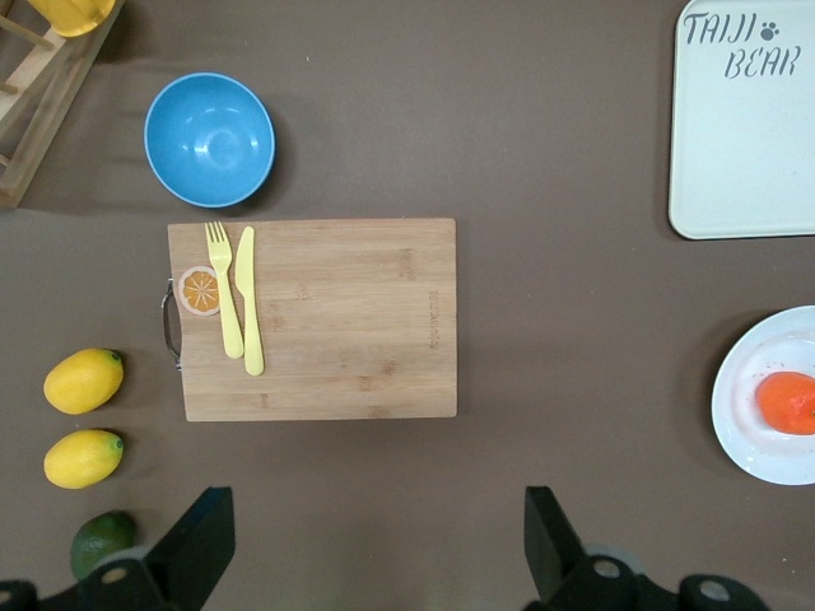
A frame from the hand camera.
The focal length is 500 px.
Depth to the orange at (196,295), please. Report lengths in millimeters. Maybe 567 mm.
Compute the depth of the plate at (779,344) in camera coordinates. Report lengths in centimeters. Looks like 59.4 cm.
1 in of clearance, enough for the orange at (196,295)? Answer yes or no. no
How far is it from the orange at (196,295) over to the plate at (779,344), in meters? The distance is about 0.698 m.
